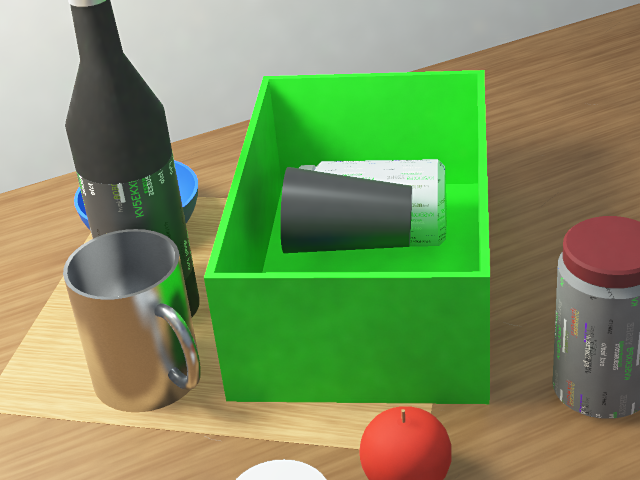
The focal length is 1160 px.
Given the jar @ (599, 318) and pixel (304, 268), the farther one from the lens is pixel (304, 268).
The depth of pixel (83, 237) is 42.7 inches.
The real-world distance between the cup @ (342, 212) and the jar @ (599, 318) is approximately 9.1 inches.
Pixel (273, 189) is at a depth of 42.2 inches.
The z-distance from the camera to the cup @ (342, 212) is 36.2 inches.
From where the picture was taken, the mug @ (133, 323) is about 32.9 inches away.
